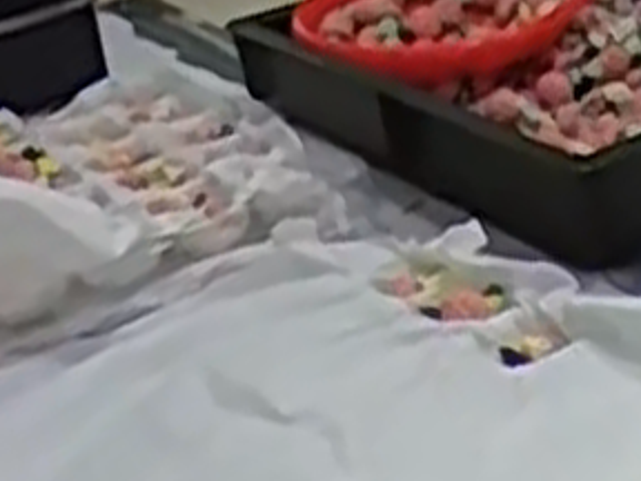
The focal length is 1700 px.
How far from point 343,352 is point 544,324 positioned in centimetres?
8.8

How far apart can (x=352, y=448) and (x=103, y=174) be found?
12.59 inches

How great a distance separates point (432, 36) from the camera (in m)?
1.042

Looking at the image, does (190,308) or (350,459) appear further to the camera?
(190,308)

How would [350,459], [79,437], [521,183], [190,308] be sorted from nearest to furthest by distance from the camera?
[350,459], [79,437], [190,308], [521,183]

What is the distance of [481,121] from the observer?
0.995m

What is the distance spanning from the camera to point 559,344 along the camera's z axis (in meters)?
0.718

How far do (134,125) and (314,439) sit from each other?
1.259 feet

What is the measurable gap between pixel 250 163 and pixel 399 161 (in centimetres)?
15.0

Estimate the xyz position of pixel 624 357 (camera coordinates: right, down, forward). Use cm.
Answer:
(12.3, 4.7, 68.0)

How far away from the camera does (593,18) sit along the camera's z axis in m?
1.039

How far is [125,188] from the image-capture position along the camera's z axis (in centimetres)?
88.7

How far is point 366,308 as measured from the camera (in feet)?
2.550

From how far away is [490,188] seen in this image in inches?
39.15

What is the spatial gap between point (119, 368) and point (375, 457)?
169 millimetres

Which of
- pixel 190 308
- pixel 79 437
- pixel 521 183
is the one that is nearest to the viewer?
pixel 79 437

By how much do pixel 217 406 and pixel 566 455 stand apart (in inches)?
6.84

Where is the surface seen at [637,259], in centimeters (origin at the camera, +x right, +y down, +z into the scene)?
(15.7, 0.9, 83.5)

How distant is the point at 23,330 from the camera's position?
2.702ft

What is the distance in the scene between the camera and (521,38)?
1022mm

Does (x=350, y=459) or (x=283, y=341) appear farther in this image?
(x=283, y=341)

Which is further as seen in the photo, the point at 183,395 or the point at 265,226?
the point at 265,226

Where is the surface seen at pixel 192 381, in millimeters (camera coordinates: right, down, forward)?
(-55, 61, 748)
